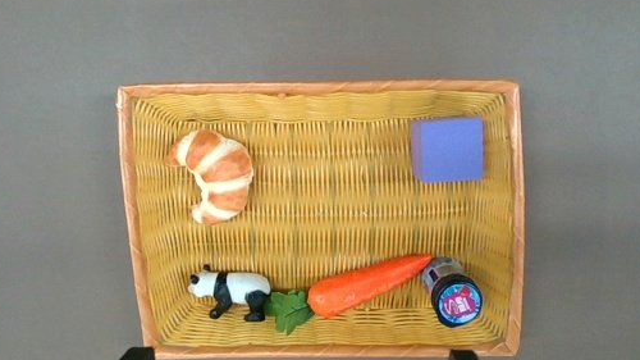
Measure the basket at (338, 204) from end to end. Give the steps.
Real span ≈ 39.7 cm
Edge pixels: (127, 221), (522, 217)
Span in the image = √((522 − 127)² + (221 − 217)²) = 395 px
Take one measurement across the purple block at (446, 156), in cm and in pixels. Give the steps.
Real span ≈ 6.1 cm
Edge pixels: (445, 118), (448, 181)
Span in the image = √((448 − 445)² + (181 − 118)²) = 63 px
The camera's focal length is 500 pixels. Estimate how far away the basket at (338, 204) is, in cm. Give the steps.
Distance = focal length × real span / span in the image = 500 × 39.7 / 395 = 50.3 cm
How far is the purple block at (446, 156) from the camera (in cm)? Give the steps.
Distance = focal length × real span / span in the image = 500 × 6.1 / 63 = 48.4 cm
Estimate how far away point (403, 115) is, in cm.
53.5
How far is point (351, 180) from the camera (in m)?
0.55
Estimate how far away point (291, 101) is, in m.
0.50
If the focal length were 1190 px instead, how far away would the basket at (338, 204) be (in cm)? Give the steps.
Distance = focal length × real span / span in the image = 1190 × 39.7 / 395 = 119.6 cm
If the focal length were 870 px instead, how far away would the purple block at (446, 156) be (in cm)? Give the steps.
Distance = focal length × real span / span in the image = 870 × 6.1 / 63 = 84.2 cm
